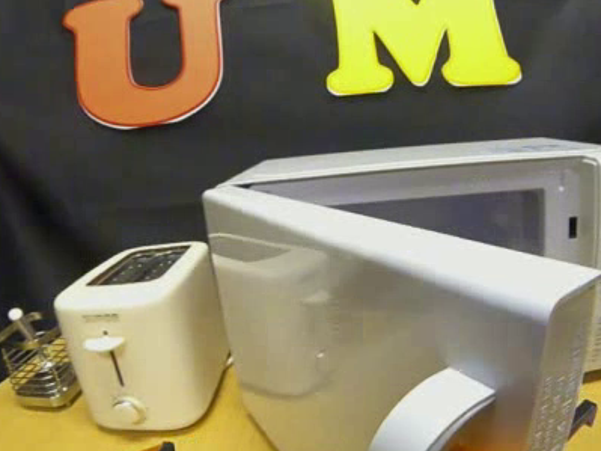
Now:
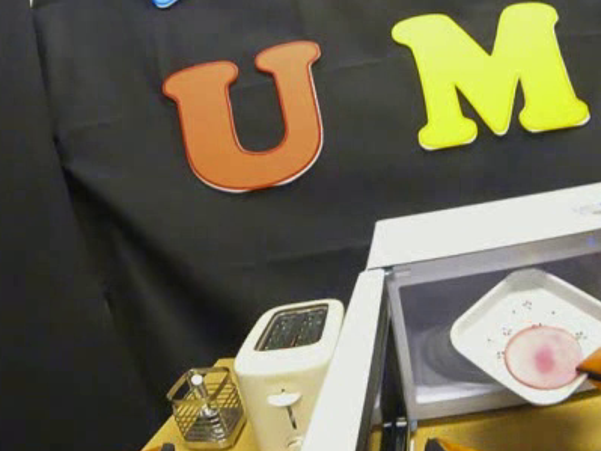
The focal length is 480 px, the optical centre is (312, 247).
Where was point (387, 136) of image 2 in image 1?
[293, 78]
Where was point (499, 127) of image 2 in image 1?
[418, 78]
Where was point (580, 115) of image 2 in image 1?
[511, 73]
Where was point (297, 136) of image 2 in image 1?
[194, 72]
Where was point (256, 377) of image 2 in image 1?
[75, 314]
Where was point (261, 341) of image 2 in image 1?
[99, 279]
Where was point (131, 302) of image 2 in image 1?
[4, 249]
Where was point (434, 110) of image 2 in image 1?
[347, 55]
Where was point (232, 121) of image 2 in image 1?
[129, 54]
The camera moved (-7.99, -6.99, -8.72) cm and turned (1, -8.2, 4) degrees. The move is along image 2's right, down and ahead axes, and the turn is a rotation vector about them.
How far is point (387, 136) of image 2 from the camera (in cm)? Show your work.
Match in image 1: (293, 78)
Lens distortion: too large to triangulate
Depth ≈ 81.1 cm
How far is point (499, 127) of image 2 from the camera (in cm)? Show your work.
Match in image 1: (418, 78)
Lens distortion: too large to triangulate
Depth ≈ 78.8 cm
